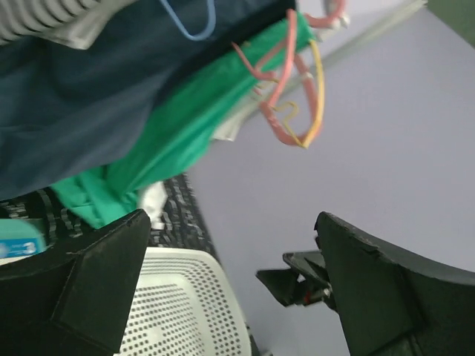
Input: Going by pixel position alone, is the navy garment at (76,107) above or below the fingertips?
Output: above
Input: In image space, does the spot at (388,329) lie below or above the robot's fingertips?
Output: below
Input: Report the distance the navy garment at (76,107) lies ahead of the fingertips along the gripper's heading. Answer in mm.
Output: 219 millimeters
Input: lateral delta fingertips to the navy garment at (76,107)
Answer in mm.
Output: left by 202 millimeters
